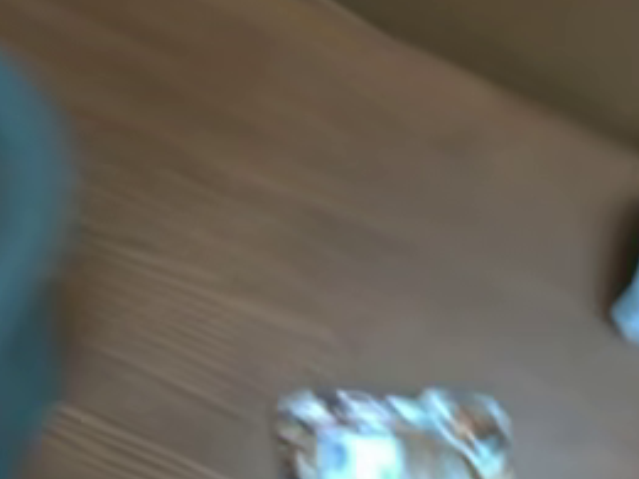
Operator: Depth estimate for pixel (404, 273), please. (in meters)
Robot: 0.590 m
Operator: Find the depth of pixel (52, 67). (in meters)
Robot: 0.631 m
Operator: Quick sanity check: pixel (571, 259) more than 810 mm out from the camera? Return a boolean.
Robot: false
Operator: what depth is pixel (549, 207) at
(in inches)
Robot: 24.6 in
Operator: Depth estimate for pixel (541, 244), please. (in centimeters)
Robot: 61.0 cm
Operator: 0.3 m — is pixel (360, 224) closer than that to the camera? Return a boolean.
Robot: false
